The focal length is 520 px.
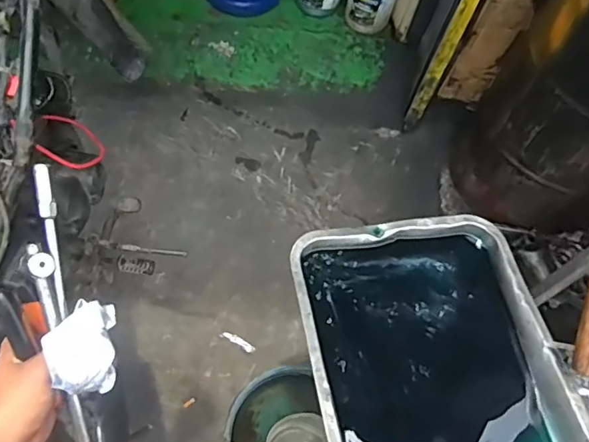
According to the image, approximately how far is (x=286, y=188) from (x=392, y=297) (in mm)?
1048

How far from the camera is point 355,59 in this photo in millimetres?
1838

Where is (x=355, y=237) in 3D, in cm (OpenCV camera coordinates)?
(7.1, 2.0, 63.5)

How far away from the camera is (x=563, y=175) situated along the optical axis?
1394 millimetres

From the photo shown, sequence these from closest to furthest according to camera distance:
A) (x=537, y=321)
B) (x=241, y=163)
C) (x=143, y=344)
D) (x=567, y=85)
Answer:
(x=537, y=321) < (x=567, y=85) < (x=143, y=344) < (x=241, y=163)

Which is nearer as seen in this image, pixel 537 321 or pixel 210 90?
pixel 537 321

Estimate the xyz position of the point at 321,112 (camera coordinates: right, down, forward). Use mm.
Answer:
(82, -354, 1757)

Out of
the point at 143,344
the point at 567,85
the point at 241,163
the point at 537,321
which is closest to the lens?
the point at 537,321

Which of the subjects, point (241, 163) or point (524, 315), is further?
point (241, 163)

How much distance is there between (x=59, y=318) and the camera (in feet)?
1.555

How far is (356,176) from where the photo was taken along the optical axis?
1.700 metres

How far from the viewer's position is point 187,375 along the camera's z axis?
55.76 inches

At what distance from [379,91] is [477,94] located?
0.305 meters

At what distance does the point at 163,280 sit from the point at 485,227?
1042 millimetres

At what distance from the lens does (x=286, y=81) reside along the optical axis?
177.6 centimetres

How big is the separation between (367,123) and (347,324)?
1.274 meters

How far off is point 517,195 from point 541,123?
9.90 inches

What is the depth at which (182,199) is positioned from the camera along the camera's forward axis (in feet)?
5.100

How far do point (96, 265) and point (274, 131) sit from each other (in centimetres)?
76.4

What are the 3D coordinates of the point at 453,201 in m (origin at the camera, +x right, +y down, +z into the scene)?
(0.482, -0.056, 1.673)

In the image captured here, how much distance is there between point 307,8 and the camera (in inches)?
73.70

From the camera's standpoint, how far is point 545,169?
1408mm

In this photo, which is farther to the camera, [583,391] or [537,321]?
[583,391]
